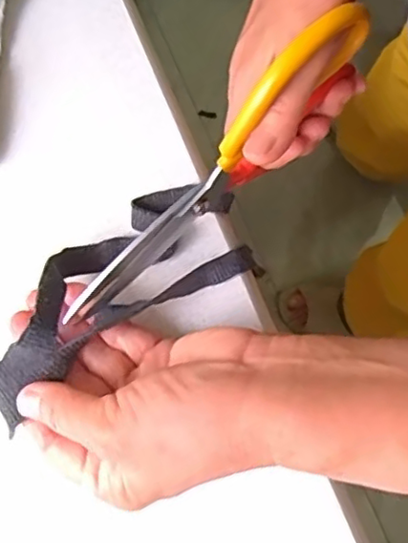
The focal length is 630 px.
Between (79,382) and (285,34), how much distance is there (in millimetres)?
194

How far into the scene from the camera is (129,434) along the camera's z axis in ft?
0.878

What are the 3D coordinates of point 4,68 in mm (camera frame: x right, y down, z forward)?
(-126, -128, 380)

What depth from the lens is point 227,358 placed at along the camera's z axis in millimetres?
275

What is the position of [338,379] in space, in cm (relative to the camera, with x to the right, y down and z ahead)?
(5.4, 4.1, 26.2)

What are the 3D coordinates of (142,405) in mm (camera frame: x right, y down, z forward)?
(-25, 52, 267)

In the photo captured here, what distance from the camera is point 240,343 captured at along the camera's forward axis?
0.925ft

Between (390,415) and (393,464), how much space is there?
17mm

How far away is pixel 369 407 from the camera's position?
0.252 metres

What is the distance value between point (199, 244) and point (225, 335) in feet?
0.272

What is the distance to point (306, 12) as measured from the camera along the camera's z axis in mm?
273

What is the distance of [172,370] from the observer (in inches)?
10.82

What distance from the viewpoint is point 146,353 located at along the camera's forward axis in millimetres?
327

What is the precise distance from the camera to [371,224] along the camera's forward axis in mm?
1439

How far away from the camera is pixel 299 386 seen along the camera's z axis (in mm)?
259

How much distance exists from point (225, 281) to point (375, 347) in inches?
3.97
